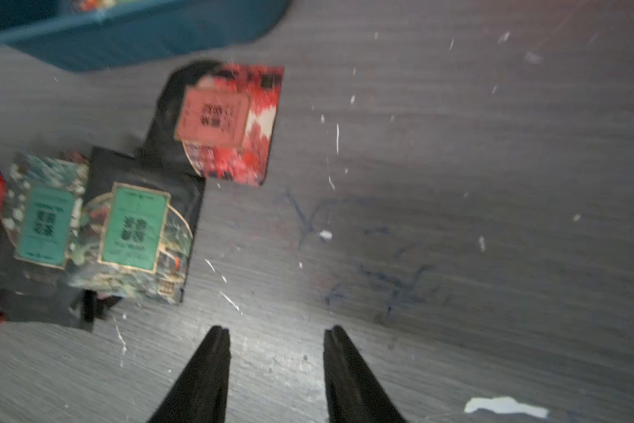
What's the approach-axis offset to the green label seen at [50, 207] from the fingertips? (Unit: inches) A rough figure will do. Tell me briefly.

4 inches ahead.

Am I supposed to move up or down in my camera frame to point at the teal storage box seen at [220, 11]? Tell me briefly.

Up, in its own frame.

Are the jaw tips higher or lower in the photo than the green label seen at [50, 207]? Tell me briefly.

The jaw tips are lower in the photo.

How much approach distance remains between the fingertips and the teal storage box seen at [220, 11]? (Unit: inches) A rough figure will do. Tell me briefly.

Roughly 5 inches ahead of the tips.

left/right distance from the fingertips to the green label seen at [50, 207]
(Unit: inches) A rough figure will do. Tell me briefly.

Maybe 6 inches to the left.

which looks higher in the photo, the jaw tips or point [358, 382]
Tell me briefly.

In the photo, the jaw tips appear higher than point [358, 382].

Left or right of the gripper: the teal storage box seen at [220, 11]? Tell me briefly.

Left, no doubt.

